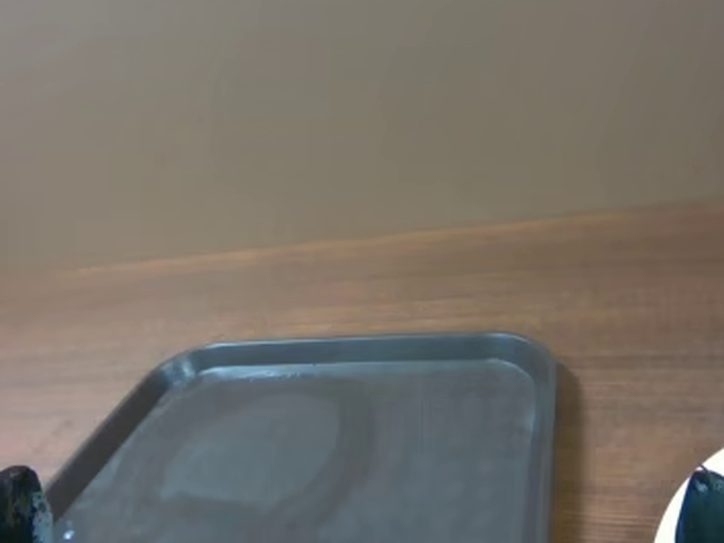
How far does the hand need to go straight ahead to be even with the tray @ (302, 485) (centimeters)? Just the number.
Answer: 21.1
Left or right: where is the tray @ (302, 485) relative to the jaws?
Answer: left
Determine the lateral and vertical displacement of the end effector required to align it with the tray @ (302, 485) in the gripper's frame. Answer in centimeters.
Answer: left 3.5 / down 19.8
